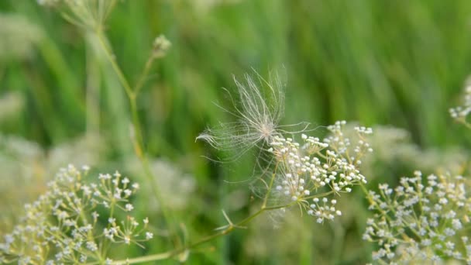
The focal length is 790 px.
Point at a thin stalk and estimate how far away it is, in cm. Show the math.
Location: (139, 132)
Opposite edges: (100, 30), (174, 246)
Apparent span = √((174 - 100)² + (246 - 30)²) = 228 px
True span ≈ 9.5 cm
Distance = focal length · true span / apparent span = 790 · 9.5 / 228 = 32.9 cm
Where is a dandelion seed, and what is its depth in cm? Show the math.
Location: (251, 116)
Opposite edges: (221, 149), (281, 83)
Apparent span = √((281 - 221)² + (149 - 83)²) = 89 px
True span ≈ 3.4 cm
Distance = focal length · true span / apparent span = 790 · 3.4 / 89 = 30.2 cm
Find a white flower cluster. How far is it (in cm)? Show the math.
Location: (319, 169)
Opposite edges: (276, 190), (371, 132)
Apparent span = √((371 - 276)² + (190 - 132)²) = 111 px
True span ≈ 3.8 cm
Distance = focal length · true span / apparent span = 790 · 3.8 / 111 = 27.0 cm
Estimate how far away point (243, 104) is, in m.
0.297
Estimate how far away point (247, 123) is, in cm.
29.4
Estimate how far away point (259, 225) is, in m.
0.417
